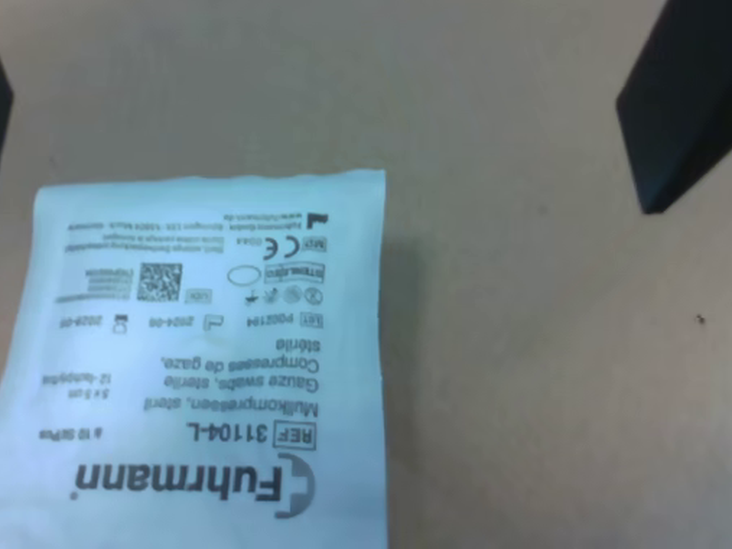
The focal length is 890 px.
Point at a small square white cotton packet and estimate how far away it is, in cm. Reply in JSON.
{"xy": [188, 400], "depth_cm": 15.3}
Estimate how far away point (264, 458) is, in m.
0.15
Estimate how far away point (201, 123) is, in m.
0.23
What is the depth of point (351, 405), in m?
0.15
